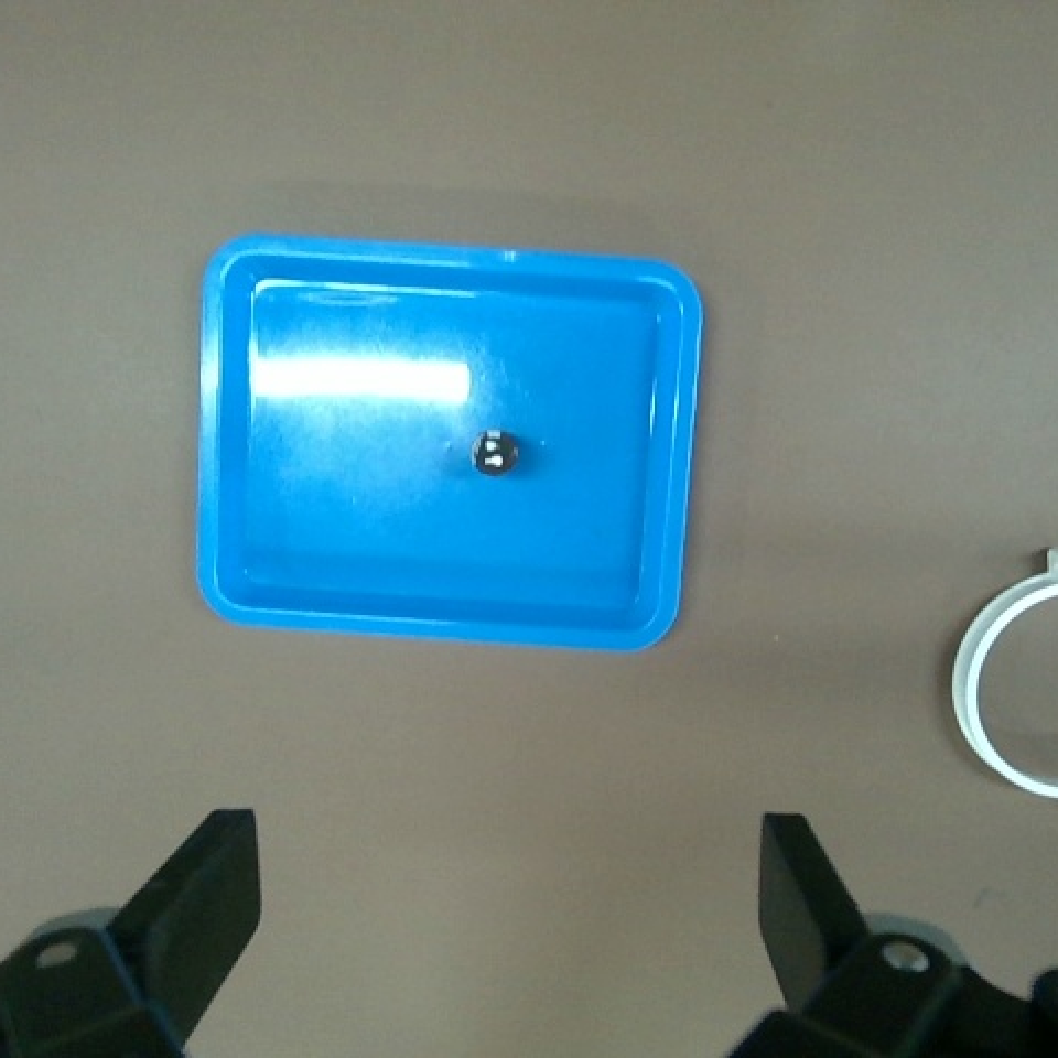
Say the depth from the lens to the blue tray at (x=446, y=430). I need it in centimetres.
Close to 60.2 cm.
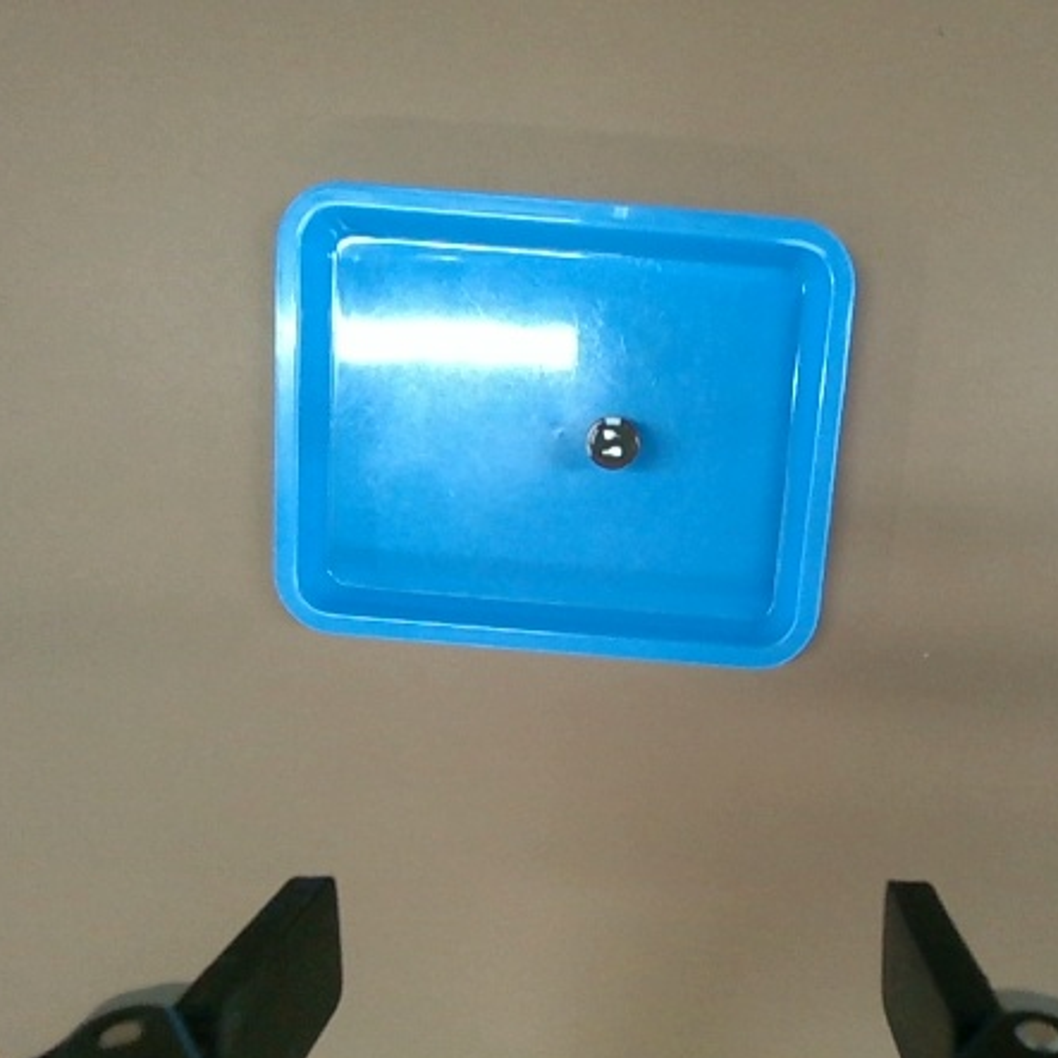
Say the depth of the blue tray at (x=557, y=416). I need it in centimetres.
Close to 57.0 cm.
